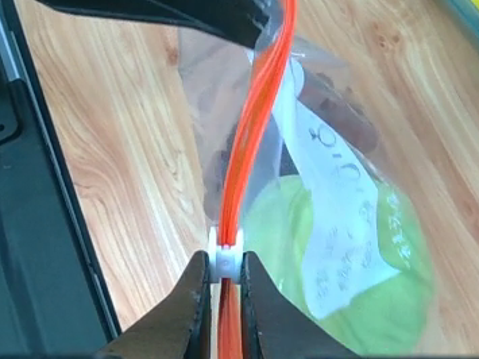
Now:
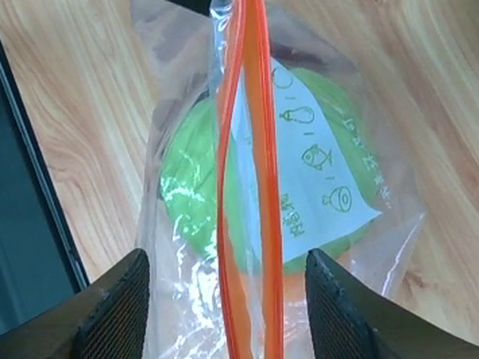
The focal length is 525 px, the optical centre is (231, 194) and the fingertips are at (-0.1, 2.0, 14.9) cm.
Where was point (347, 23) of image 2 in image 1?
[357, 65]
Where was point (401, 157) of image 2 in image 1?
[404, 186]
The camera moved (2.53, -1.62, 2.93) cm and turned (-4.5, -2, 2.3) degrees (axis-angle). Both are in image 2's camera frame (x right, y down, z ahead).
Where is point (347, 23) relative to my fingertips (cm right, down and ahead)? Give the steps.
Same point in image 1: (357, 65)
Lens distortion: small
With the camera's turn undone = (357, 65) rotated by (4.5, 2, -2.3) degrees = (373, 13)
Disparity in x = 373 - 347 = 26 px
Pixels from centre = 373 - 231 = 142 px
Depth = (focal length * move right - pixels from centre * move ahead) / disparity = (525 * 2.53 - 142 * 2.93) / 26 = (1328.25 - 416.06) / 26 = 912.19 / 26 = 35.1 cm
Right of the camera = (x - centre x) * depth / focal length = (347 - 231) * 35.1 / 525 = 7.8 cm
Down from the camera = (y - centre y) * depth / focal length = (23 - 194) * 35.1 / 525 = -11.4 cm
From the fingertips = (right, down, depth) - fingertips = (7.8, -11.4, 35.1) - (-0.1, 2.0, 14.9) = (7.9, -13.4, 20.2) cm
Would closing now pinch that exact spot? no
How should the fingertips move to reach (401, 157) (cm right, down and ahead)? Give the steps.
Same point in image 1: (404, 186)
Lens distortion: small
With the camera's turn undone = (404, 186) rotated by (4.5, 2, -2.3) degrees = (424, 137)
Disparity in x = 424 - 401 = 23 px
Pixels from centre = 424 - 231 = 193 px
Depth = (focal length * move right - pixels from centre * move ahead) / disparity = (525 * 2.53 - 193 * 2.93) / 23 = (1328.25 - 565.49) / 23 = 762.76 / 23 = 33.2 cm
Right of the camera = (x - centre x) * depth / focal length = (401 - 231) * 33.2 / 525 = 10.8 cm
Down from the camera = (y - centre y) * depth / focal length = (157 - 194) * 33.2 / 525 = -2.3 cm
From the fingertips = (right, down, depth) - fingertips = (10.8, -2.3, 33.2) - (-0.1, 2.0, 14.9) = (10.9, -4.3, 18.3) cm
Would closing now pinch that exact spot? no
